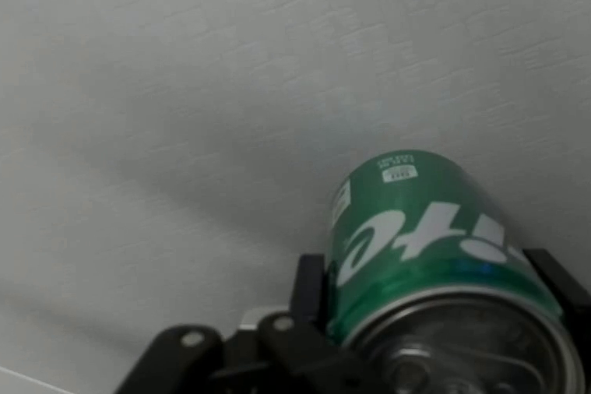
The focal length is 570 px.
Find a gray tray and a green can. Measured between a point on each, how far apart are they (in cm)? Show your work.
Gray tray: at (128, 101), depth ≈ 20.7 cm
Green can: at (446, 311), depth ≈ 12.6 cm
Gap across the image ≈ 11.7 cm
Depth gap = 20.7 − 12.6 = 8.1 cm
Straight-line distance = √(gap across the image² + depth gap²) = √(11.7² + 8.1²) = 14.2 cm
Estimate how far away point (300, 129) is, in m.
0.21
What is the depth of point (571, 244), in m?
0.23
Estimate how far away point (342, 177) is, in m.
0.22
